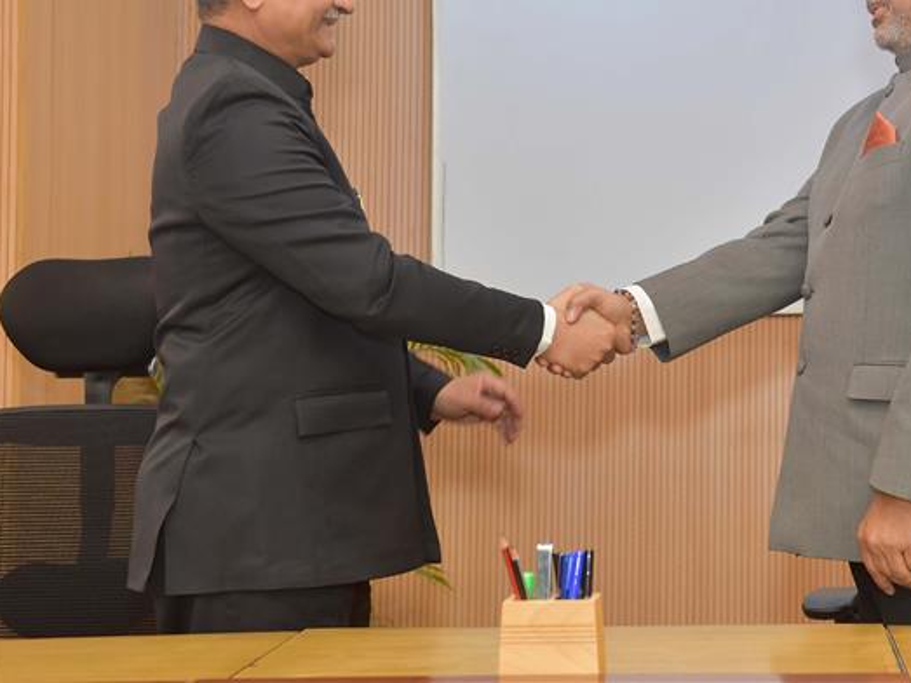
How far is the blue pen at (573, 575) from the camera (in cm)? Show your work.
Opposite edges: (573, 550), (570, 599)
Actual span across the view ≈ 5.7 cm
Span in pixels = √((573 − 570)² + (599 − 550)²) = 49 px
Focal length ≈ 1620 px
Distance = focal length × actual span / span in pixels = 1620 × 5.7 / 49 = 188.4 cm
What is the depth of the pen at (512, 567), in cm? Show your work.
Opposite edges: (506, 541), (521, 600)
Actual span across the view ≈ 7.0 cm
Span in pixels = √((521 − 506)² + (600 − 541)²) = 61 px
Distance = focal length × actual span / span in pixels = 1620 × 7.0 / 61 = 185.9 cm
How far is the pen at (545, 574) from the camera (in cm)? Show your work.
Opposite edges: (545, 542), (544, 599)
Actual span across the view ≈ 6.7 cm
Span in pixels = √((545 − 544)² + (599 − 542)²) = 57 px
Distance = focal length × actual span / span in pixels = 1620 × 6.7 / 57 = 190.4 cm
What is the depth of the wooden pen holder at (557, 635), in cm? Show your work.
Opposite edges: (498, 635), (603, 635)
Actual span across the view ≈ 12.0 cm
Span in pixels = 603 − 498 = 105 px
Distance = focal length × actual span / span in pixels = 1620 × 12.0 / 105 = 185.1 cm
